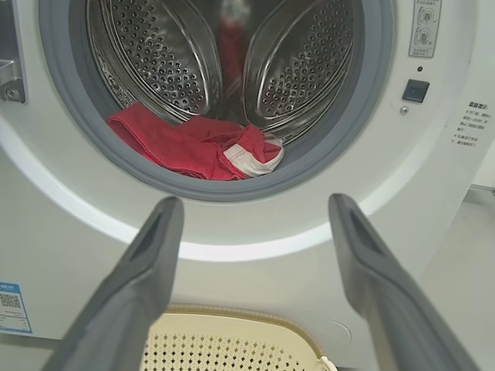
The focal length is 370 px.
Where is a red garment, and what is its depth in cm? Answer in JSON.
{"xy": [193, 156], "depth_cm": 43.4}
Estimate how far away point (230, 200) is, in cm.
41.7
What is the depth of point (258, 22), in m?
0.619
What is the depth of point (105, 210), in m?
0.410
